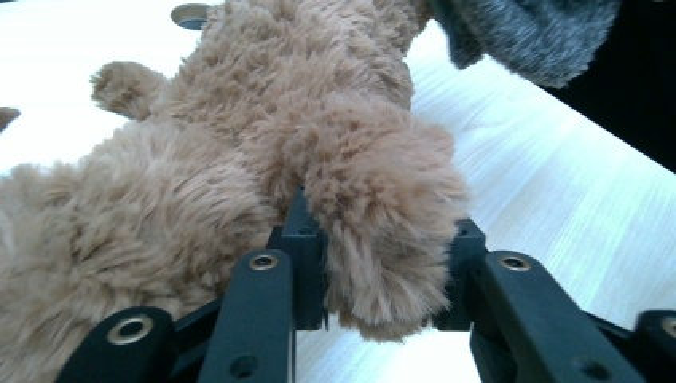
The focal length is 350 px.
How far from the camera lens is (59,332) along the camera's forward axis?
0.274 ft

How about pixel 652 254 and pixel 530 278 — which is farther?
pixel 652 254

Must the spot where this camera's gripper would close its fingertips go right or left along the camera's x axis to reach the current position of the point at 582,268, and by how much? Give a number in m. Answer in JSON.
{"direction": "right", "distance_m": 0.169}

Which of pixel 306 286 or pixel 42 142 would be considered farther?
pixel 42 142

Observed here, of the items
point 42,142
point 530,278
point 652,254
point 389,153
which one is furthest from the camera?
point 652,254

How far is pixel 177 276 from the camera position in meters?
0.095

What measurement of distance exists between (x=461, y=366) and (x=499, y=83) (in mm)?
301

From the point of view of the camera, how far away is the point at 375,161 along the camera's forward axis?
3.34 inches

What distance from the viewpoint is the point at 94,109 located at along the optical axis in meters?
0.248

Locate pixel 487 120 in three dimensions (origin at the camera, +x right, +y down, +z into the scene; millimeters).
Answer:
(143, -68, 331)

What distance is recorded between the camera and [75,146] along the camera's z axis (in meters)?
0.228

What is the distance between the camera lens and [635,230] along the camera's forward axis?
0.285m

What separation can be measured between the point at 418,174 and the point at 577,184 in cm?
29.4

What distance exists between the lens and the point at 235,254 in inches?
3.92

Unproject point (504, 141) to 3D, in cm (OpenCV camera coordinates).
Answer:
(15.4, -4.7, 31.8)

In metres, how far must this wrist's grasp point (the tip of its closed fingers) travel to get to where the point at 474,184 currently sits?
0.194

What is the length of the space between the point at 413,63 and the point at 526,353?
0.356 m

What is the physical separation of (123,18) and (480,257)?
14.71 inches

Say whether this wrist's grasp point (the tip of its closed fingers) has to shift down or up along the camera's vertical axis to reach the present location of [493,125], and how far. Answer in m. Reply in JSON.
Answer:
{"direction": "up", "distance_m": 0.071}

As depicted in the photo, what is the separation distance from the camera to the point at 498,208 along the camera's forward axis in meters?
0.269

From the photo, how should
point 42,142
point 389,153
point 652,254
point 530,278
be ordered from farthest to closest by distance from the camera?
1. point 652,254
2. point 42,142
3. point 389,153
4. point 530,278

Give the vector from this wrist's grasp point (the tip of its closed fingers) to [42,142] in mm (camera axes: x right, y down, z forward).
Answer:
(-203, -39, 111)

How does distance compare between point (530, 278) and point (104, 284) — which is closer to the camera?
point (530, 278)

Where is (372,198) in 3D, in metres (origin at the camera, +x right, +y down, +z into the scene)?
(0.008, 0.002, 0.081)

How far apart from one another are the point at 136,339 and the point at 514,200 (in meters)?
0.282

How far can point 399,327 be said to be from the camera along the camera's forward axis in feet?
0.259
